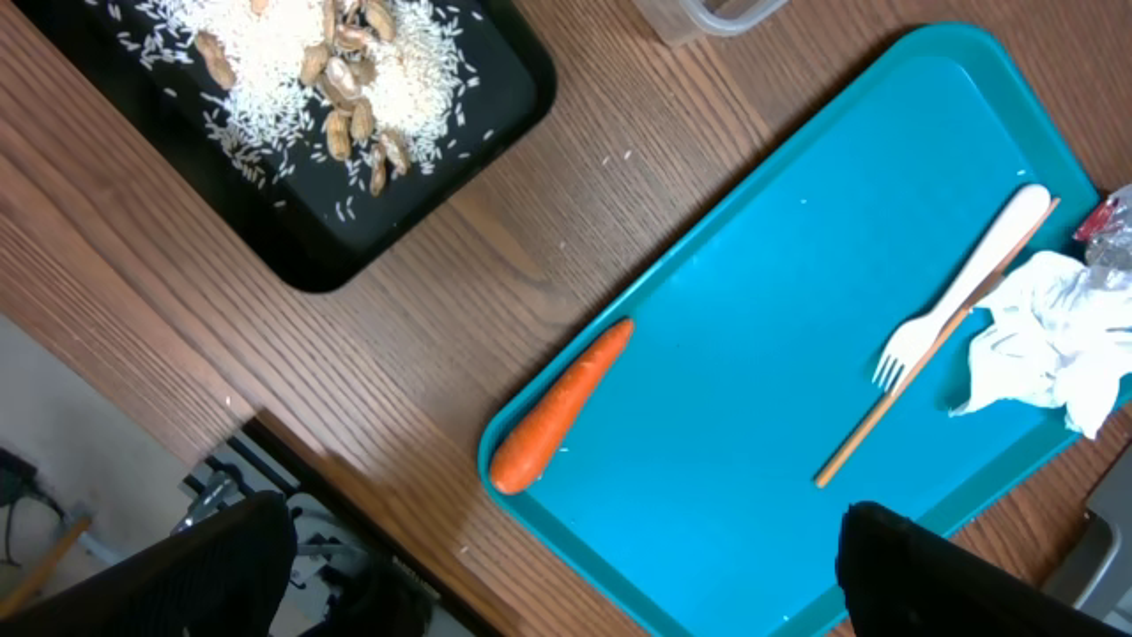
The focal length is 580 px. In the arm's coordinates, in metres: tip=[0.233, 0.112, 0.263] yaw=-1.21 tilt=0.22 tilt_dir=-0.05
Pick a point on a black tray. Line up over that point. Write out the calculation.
Black tray: pixel (312, 245)
Going straight down, the gripper lands at: (529, 264)
Gap right in the picture ≈ -0.129 m
Gap up in the picture ≈ 0.012 m
Picture right, in the arm's axes = (cos(yaw), sin(yaw)) = (cos(-1.21), sin(-1.21)) = (0.353, -0.936)
Picture up, in the arm's axes = (-sin(yaw), cos(yaw)) = (0.936, 0.353)
Move = gap right × picture right + gap up × picture up = -0.129 × (0.353, -0.936) + 0.012 × (0.936, 0.353) = (-0.034, 0.125) m
Target = tip + move = (0.233, 0.112) + (-0.034, 0.125) = (0.199, 0.237) m
Distance to move = √((-0.034)² + 0.125²) = 0.130 m
Already lined up (within 0.02 m)? 0.130 ≥ 0.02, so no
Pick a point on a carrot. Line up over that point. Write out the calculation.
Carrot: pixel (524, 453)
Going straight down, the gripper lands at: (529, 264)
Gap right in the picture ≈ -0.005 m
Gap up in the picture ≈ -0.115 m
Picture right, in the arm's axes = (cos(yaw), sin(yaw)) = (cos(-1.21), sin(-1.21)) = (0.353, -0.936)
Picture up, in the arm's axes = (-sin(yaw), cos(yaw)) = (0.936, 0.353)
Move = gap right × picture right + gap up × picture up = -0.005 × (0.353, -0.936) + (-0.115) × (0.936, 0.353) = (-0.109, -0.036) m
Target = tip + move = (0.233, 0.112) + (-0.109, -0.036) = (0.124, 0.076) m
Distance to move = √((-0.109)² + (-0.036)²) = 0.115 m
Already lined up (within 0.02 m)? 0.115 ≥ 0.02, so no
